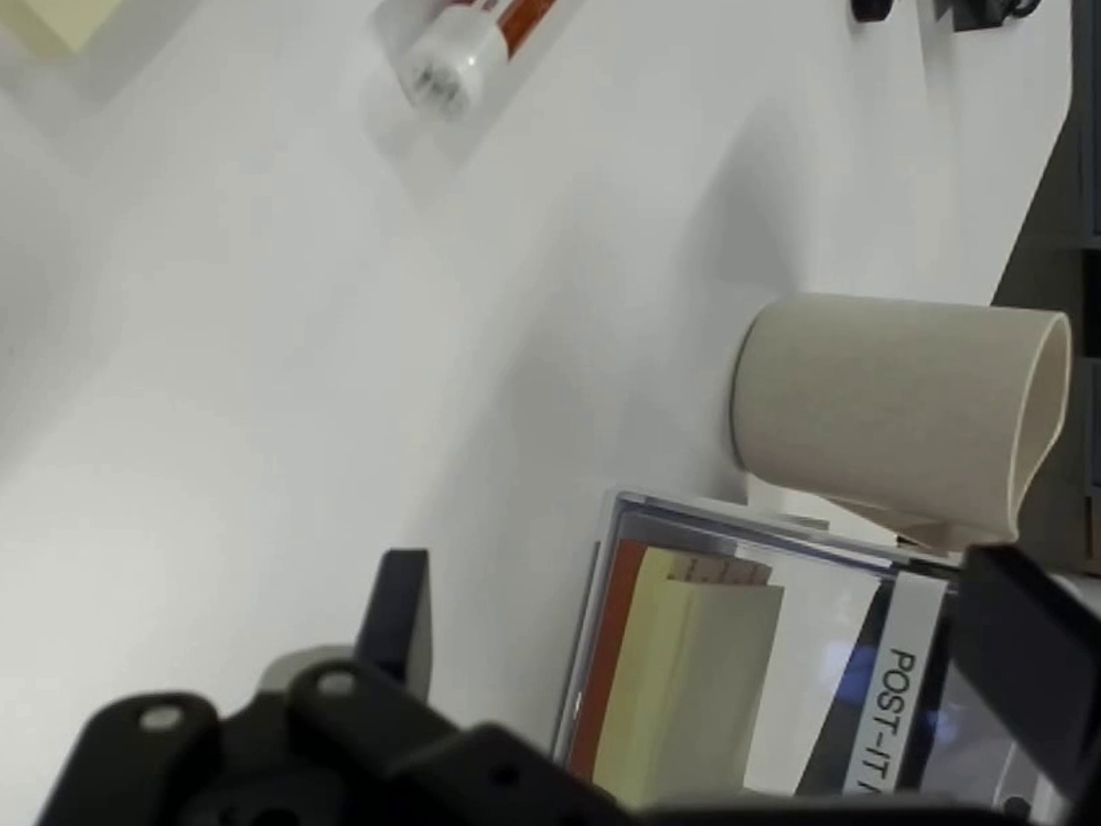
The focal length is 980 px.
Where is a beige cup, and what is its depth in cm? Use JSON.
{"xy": [899, 410], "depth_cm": 33.5}
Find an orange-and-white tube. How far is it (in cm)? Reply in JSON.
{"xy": [482, 28], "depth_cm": 21.1}
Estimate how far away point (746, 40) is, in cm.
33.7
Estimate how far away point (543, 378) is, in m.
0.281
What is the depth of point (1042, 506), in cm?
452.4
